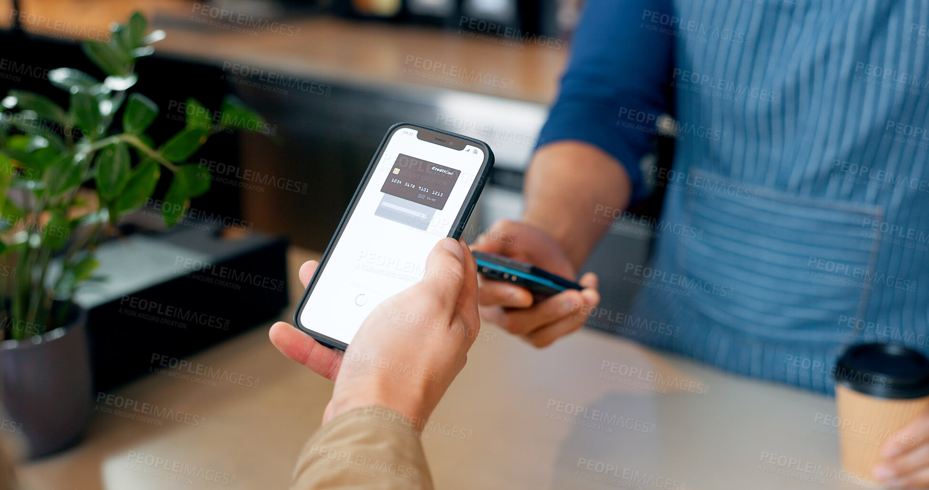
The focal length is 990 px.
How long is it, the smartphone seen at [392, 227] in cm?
Probably 16.0 cm.
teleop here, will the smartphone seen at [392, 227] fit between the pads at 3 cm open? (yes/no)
no
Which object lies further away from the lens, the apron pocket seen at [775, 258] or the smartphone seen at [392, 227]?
It would be the apron pocket.
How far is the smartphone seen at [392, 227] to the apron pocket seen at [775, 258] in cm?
Just about 36.9 cm.
